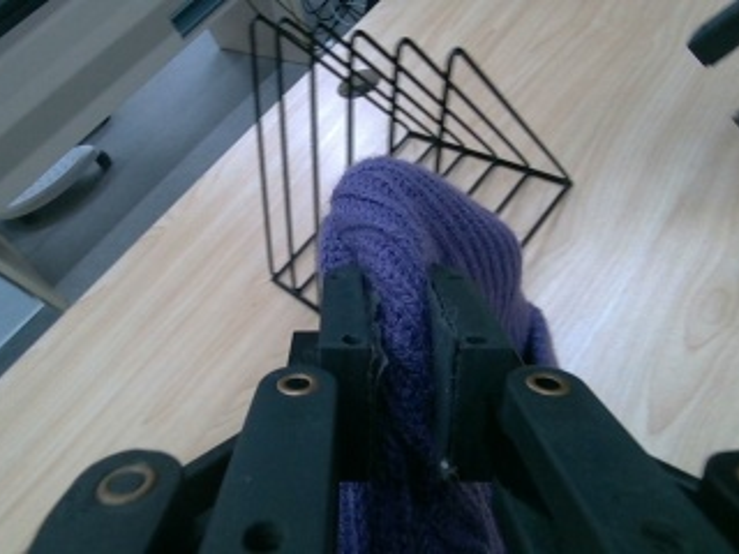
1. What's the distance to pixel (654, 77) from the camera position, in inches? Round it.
17
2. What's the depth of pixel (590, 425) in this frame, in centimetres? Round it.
6
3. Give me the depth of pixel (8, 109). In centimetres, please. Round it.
114
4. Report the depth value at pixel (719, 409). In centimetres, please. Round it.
27
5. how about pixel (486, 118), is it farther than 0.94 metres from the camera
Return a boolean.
false
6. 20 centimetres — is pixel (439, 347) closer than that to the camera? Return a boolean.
true
